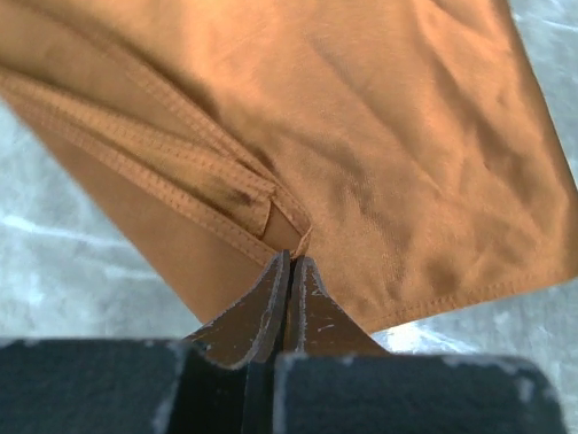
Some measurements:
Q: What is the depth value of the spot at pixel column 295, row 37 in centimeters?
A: 20.3
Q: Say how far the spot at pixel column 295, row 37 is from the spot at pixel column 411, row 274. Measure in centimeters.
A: 12.2
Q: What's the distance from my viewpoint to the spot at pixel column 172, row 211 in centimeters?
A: 20.2
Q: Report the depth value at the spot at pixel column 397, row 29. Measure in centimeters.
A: 20.1
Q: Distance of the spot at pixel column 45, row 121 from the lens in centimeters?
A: 20.1
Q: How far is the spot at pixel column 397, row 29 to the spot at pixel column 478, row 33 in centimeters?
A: 3.8
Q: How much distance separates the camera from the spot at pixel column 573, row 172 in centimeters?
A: 21.5
